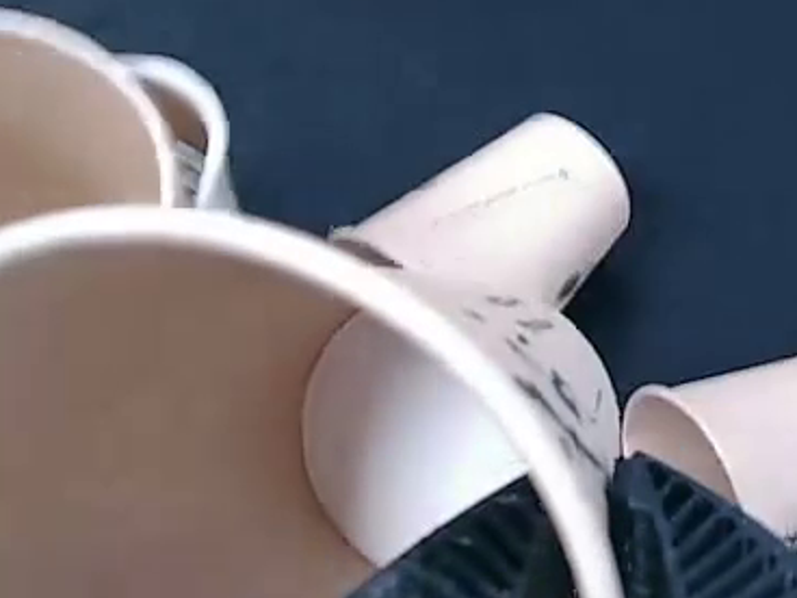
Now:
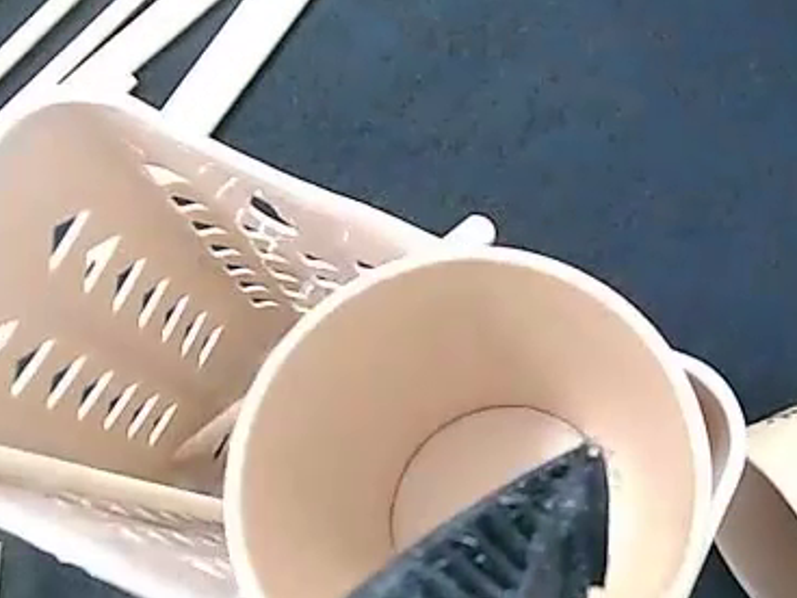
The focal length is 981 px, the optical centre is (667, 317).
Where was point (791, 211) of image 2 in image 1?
[382, 41]
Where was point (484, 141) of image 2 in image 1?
hidden
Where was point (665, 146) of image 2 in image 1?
[238, 6]
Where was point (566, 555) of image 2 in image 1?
on the gripper
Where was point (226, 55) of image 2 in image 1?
out of view
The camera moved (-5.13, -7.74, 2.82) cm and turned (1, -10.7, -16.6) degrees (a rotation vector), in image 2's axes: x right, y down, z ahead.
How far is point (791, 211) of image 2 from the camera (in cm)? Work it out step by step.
In image 1: (382, 41)
Lens distortion: small
Without the rotation = (382, 41) rotated by (-1, 10.7, 16.6) degrees = (655, 25)
Disparity in y = 25 − 211 = -186 px
Pixels from centre = 25 − 317 = -292 px
Depth = (focal length × move down − pixels from centre × move ahead) ÷ disparity = (981 × (-7.74) − (-292) × 2.82) ÷ (-186) = (-7592.94 − (-823.44)) ÷ (-186) = -6769.5 ÷ (-186) = 36.4 cm
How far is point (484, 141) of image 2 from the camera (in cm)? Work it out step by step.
In image 1: hidden, so can't triangulate
Depth by eye ≈ 35.4 cm
